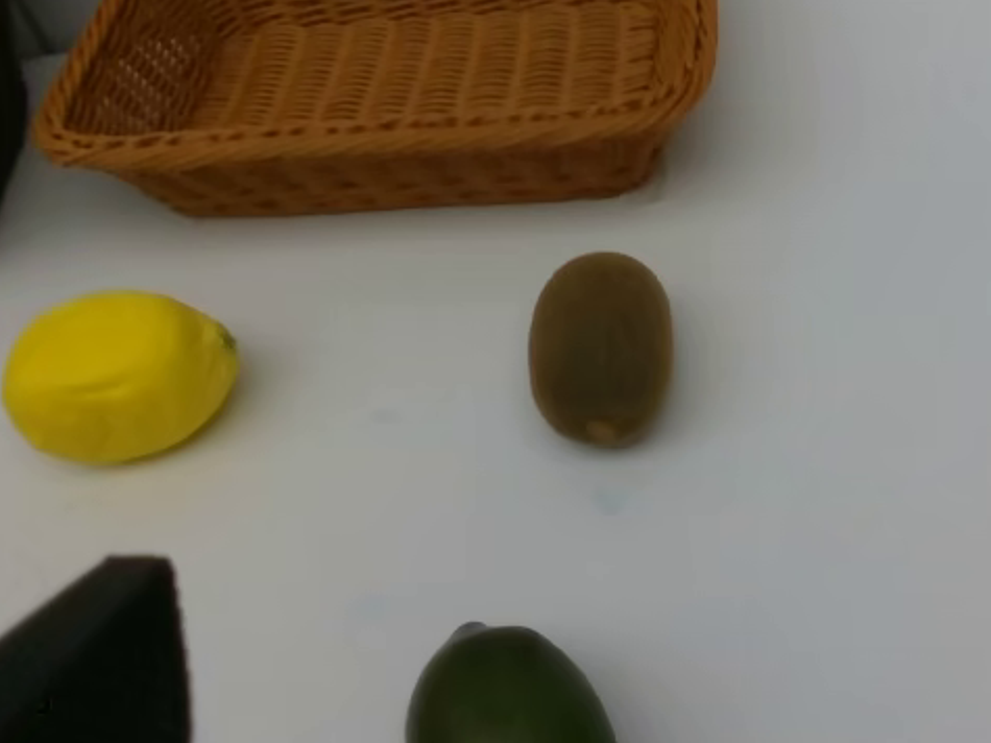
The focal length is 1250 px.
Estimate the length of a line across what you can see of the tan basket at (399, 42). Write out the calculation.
Physical span: about 29.4 cm
Edge pixels: (52, 82), (715, 24)
Span in the image = sqrt((715 - 52)^2 + (82 - 24)^2) = 666 px
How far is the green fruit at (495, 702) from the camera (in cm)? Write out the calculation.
Physical span: about 5.4 cm
Edge pixels: (409, 702), (599, 702)
Span in the image = 599 - 409 = 190 px
Depth = focal length * physical span / span in the image = 1250 * 5.4 / 190 = 35.5 cm
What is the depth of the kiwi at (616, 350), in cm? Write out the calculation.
Physical span: about 5.2 cm
Edge pixels: (528, 350), (672, 350)
Span in the image = 672 - 528 = 144 px
Depth = focal length * physical span / span in the image = 1250 * 5.2 / 144 = 45.1 cm
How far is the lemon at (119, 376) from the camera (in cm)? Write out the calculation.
Physical span: about 6.5 cm
Edge pixels: (119, 291), (119, 464)
Span in the image = 464 - 291 = 173 px
Depth = focal length * physical span / span in the image = 1250 * 6.5 / 173 = 47.0 cm
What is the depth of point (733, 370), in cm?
47.7
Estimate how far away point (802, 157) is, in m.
0.551
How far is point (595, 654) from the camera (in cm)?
40.7
